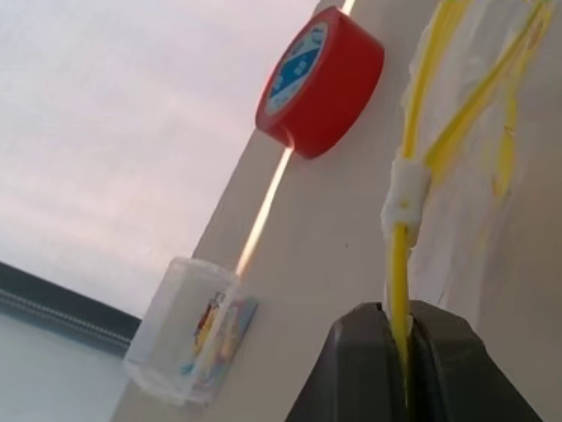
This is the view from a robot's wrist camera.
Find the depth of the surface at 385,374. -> about 6.9 cm
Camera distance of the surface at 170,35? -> about 86.6 cm
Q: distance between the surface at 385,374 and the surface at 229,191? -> about 62.6 cm
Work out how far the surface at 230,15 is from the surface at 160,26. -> about 10.5 cm
